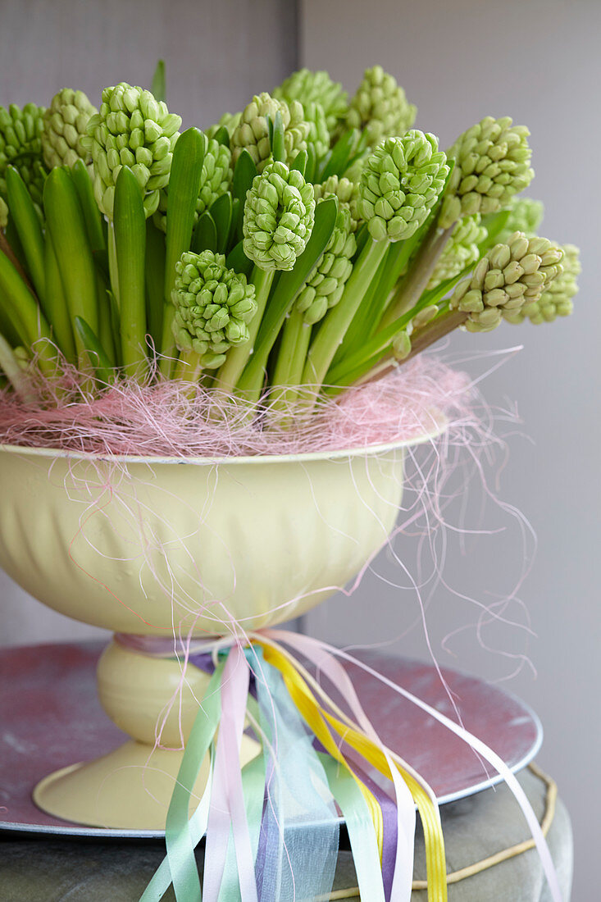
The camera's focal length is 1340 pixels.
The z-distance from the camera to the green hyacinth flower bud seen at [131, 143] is 70 cm.
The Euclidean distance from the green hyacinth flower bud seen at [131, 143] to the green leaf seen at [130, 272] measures 7 cm.
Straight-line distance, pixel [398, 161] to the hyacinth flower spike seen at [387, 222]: 3 cm.
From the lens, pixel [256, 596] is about 77 cm away.
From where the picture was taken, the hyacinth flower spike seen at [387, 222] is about 70 cm away.
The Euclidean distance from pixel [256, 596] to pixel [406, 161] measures 26 cm.
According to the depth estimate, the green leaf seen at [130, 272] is 73 cm from the camera.
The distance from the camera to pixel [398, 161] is 69 cm.
